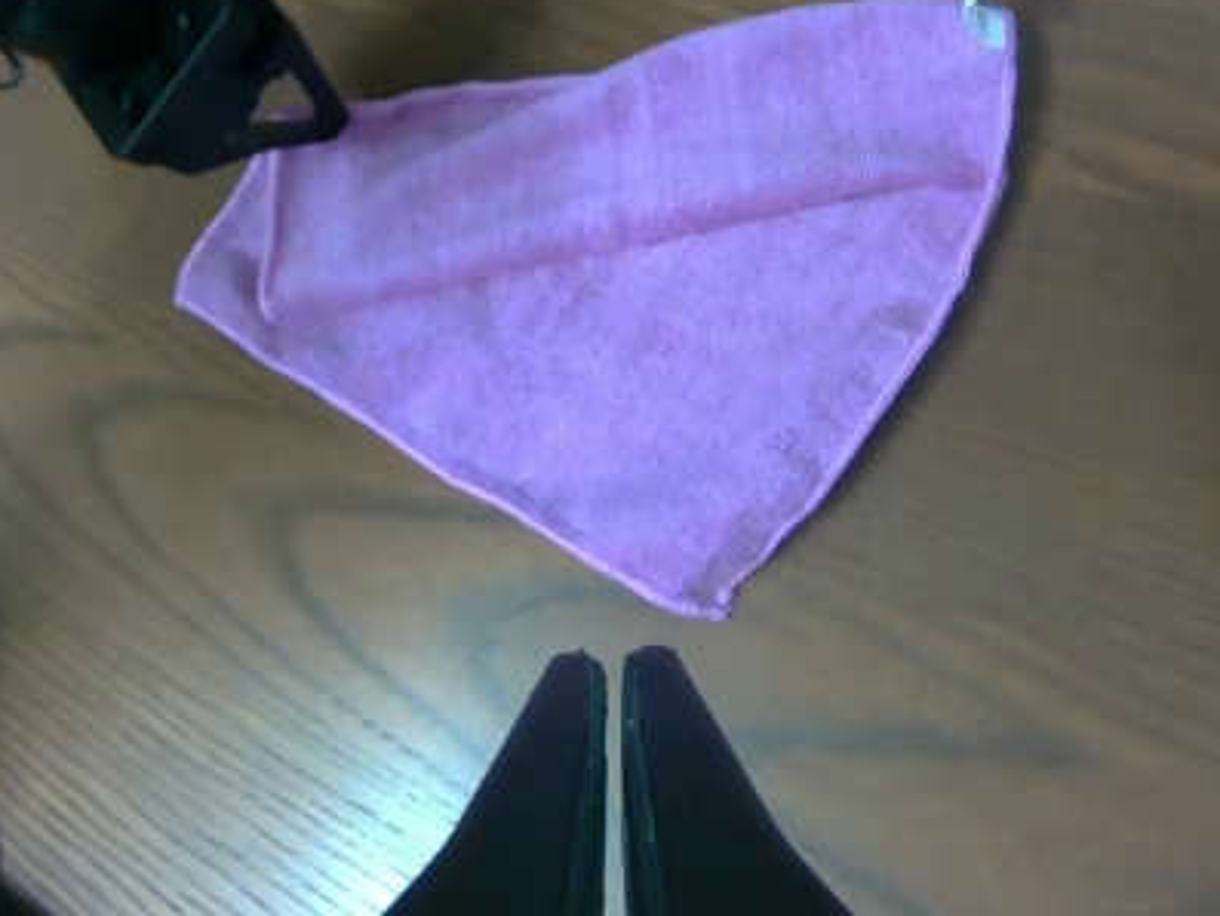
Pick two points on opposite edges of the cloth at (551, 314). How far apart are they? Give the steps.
Physical span ≈ 21.3 cm
Opposite edges: (447, 478), (738, 22)
Apparent span = √((738 − 447)² + (478 − 22)²) = 541 px
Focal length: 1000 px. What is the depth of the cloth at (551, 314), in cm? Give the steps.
Distance = focal length × physical span / apparent span = 1000 × 21.3 / 541 = 39.4 cm
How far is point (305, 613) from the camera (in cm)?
37.6
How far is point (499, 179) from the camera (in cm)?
41.3
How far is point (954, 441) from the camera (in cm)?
33.1
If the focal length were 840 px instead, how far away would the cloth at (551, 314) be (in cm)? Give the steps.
Distance = focal length × physical span / apparent span = 840 × 21.3 / 541 = 33.1 cm
